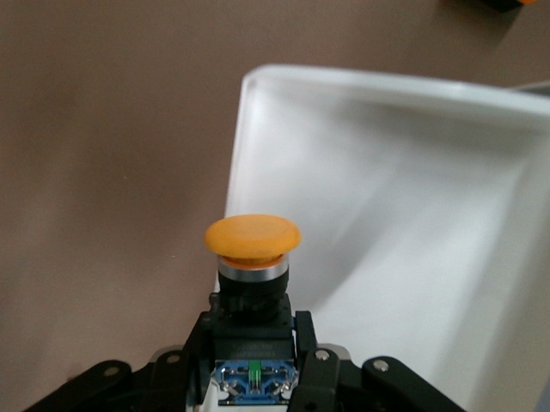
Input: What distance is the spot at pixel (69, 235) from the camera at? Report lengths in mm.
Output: 383 mm.
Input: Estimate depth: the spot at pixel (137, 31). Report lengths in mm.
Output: 332 mm.
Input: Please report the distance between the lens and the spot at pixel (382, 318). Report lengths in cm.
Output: 22.1 cm.
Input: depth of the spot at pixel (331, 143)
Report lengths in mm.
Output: 210 mm.
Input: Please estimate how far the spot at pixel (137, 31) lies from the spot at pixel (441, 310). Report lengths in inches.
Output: 14.5 in.
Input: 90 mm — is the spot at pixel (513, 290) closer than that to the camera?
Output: No.
